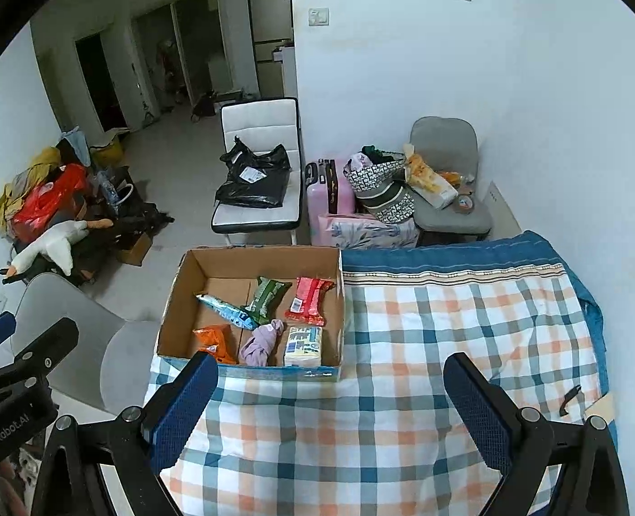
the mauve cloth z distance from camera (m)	0.512
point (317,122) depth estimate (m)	1.324
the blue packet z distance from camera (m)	0.571
